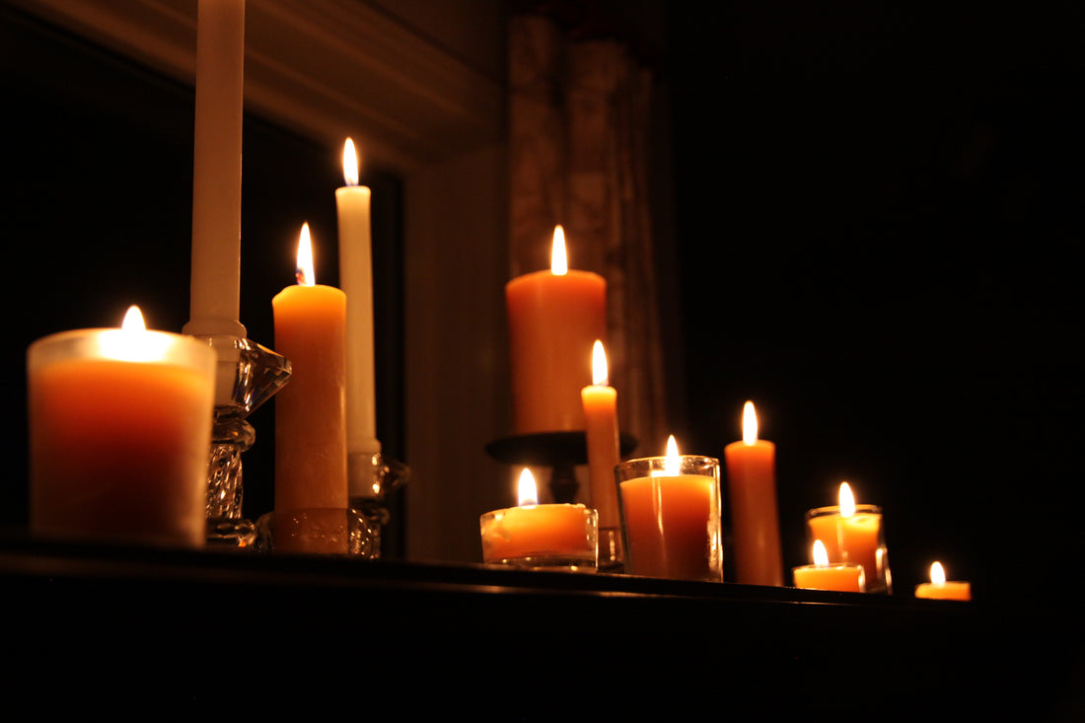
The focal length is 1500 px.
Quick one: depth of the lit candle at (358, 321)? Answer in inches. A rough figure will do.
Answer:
36 in
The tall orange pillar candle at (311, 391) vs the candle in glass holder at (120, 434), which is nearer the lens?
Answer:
the candle in glass holder
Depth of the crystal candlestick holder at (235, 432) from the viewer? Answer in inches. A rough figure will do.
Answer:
30 in
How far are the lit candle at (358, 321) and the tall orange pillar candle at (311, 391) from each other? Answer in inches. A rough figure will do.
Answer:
5 in
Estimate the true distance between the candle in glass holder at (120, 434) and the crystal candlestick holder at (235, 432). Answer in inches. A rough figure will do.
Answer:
6 in
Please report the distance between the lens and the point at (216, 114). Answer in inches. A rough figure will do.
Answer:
32 in
